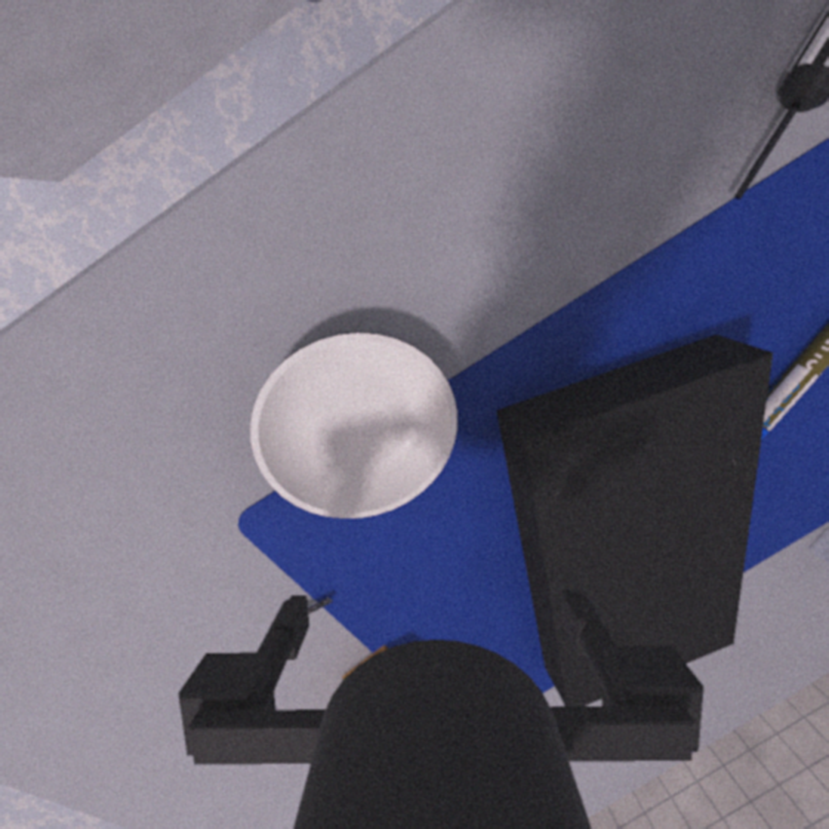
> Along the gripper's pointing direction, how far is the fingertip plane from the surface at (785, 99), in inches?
2.2
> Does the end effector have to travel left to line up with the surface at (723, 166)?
no
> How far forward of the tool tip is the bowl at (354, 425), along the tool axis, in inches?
1.9
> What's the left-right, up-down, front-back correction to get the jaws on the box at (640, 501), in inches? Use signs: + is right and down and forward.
4.3, -0.8, 2.6
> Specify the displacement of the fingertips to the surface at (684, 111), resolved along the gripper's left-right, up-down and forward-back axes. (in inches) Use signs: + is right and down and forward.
4.2, -7.8, 2.2
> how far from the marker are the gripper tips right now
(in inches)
9.6
